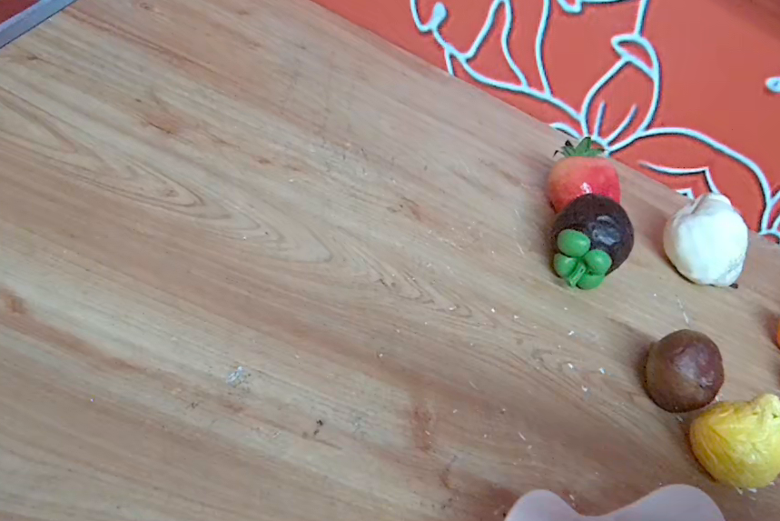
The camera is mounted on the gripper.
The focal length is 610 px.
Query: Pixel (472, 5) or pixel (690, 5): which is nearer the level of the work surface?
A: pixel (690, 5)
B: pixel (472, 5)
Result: B
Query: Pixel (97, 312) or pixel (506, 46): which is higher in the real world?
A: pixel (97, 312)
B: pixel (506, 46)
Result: B
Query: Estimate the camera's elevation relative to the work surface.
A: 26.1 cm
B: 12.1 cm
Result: A
